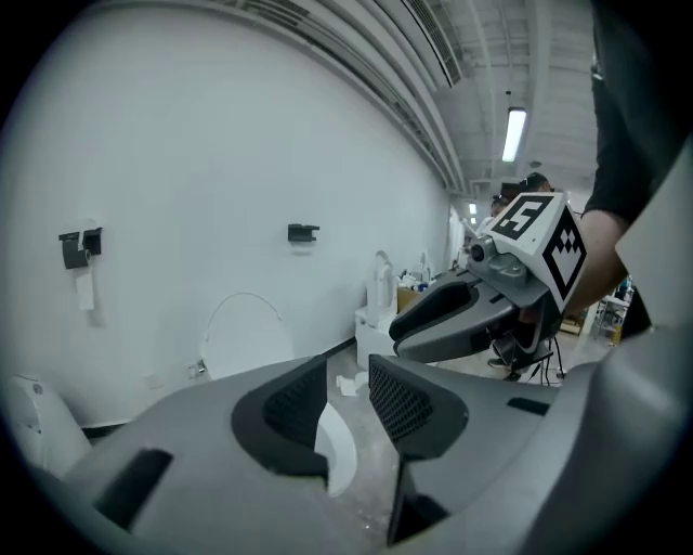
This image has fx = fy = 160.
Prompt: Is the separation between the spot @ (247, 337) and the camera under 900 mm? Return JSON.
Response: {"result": true}

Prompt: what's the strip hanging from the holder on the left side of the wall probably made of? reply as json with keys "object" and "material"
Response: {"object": "hanging strip", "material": "paper"}

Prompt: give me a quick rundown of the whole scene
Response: a gray gripper with black textured pads is at the front, and a second one with black and white markers on a cube is off to the right near someone's arm. behind them is a plain white wall with dark holders mounted on it and a toilet with its lid up. further back on the right there's a cluttered workspace with people under a ceiling light.

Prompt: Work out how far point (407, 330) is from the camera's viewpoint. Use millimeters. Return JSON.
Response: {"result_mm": 168}

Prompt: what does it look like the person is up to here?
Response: they seem to be using hand-held grippers to practice a bathroom chore around a mock toilet setup.

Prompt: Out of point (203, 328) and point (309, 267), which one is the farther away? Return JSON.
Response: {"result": "point (309, 267)"}

